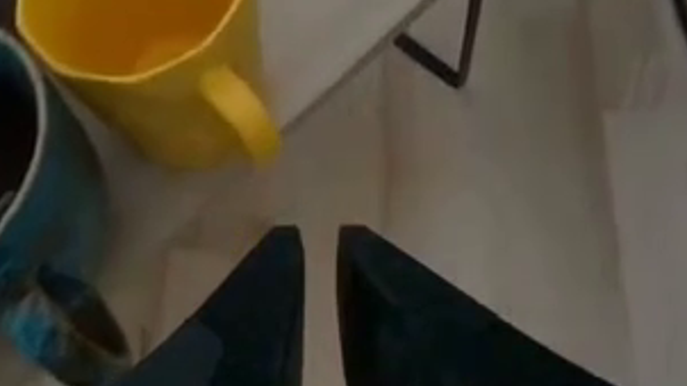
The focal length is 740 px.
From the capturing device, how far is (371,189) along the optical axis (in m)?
0.481

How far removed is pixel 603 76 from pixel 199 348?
48.6 cm

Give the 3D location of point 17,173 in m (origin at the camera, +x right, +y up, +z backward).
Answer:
(-0.141, 0.008, -0.304)

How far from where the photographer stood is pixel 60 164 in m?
0.223

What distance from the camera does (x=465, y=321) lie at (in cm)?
7.7

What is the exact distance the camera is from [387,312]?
8.0cm

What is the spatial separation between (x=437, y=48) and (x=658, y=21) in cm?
15.1

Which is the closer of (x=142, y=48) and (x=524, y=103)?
(x=142, y=48)

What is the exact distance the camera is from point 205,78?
0.248m

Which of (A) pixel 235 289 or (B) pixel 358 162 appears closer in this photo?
(A) pixel 235 289

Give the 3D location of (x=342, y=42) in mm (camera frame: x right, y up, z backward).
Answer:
(-1, 72, -347)

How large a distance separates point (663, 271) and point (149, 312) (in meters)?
0.309

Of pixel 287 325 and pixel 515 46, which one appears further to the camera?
pixel 515 46

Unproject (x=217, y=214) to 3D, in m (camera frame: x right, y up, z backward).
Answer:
(-0.083, -0.014, -0.479)

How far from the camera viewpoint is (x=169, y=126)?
0.271m

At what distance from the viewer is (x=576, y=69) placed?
510 millimetres

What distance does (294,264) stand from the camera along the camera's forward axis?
9.2cm

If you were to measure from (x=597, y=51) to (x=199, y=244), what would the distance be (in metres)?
0.298

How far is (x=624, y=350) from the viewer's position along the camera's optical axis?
441 mm

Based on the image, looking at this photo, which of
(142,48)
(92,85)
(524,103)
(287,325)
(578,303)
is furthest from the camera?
(524,103)

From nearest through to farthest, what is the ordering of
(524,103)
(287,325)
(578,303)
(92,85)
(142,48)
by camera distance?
1. (287,325)
2. (92,85)
3. (142,48)
4. (578,303)
5. (524,103)

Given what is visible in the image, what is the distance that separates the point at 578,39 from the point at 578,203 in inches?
4.76

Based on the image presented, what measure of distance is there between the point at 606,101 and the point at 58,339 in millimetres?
394
